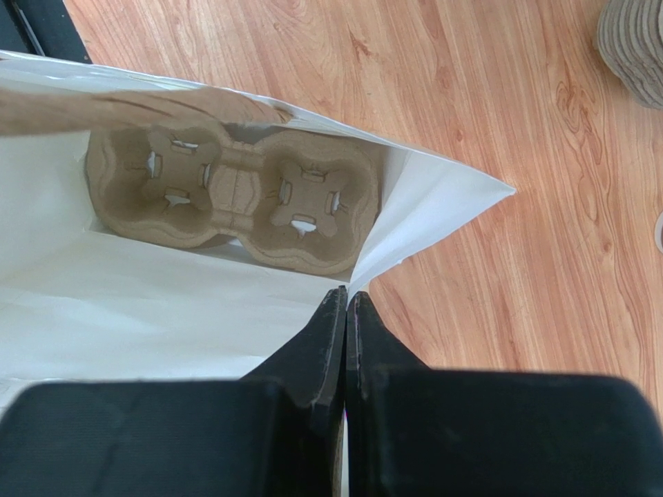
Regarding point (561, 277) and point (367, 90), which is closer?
point (367, 90)

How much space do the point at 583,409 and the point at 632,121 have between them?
45.2 centimetres

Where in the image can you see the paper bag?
(65, 290)

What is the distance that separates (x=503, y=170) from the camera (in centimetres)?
39.1

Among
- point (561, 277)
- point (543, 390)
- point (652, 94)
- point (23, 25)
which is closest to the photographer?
point (543, 390)

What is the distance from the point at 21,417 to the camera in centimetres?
3.3

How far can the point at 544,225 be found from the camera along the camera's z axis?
1.332ft

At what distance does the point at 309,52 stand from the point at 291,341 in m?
0.317

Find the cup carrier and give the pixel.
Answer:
(231, 191)

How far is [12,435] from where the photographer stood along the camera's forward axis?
0.033 metres

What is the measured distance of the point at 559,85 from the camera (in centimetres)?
37.6

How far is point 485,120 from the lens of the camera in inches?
14.96

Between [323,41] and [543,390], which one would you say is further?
[323,41]

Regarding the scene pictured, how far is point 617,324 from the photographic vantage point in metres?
0.435

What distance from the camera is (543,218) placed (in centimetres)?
40.4

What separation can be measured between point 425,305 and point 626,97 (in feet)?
0.842

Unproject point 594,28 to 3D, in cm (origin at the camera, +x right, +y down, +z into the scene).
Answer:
(22.2, -18.6, 36.5)

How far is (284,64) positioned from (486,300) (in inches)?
11.00

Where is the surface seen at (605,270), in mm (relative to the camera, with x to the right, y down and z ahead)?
(265, 21, 420)
